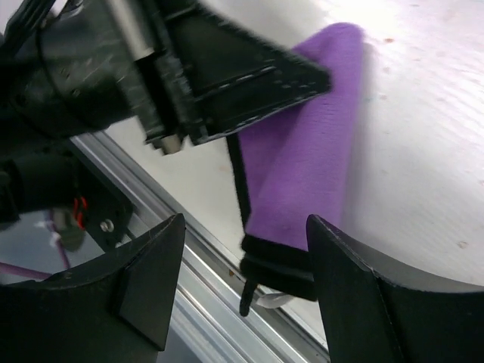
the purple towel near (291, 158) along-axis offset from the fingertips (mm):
38
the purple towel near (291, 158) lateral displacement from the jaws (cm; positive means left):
-2.6
